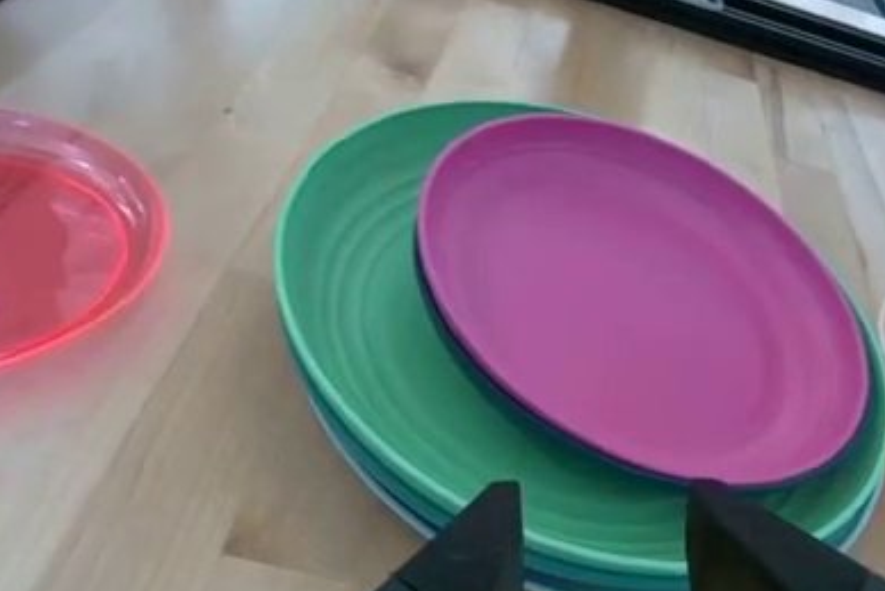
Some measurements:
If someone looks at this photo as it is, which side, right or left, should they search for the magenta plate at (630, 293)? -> right
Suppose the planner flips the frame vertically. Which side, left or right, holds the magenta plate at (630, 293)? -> right
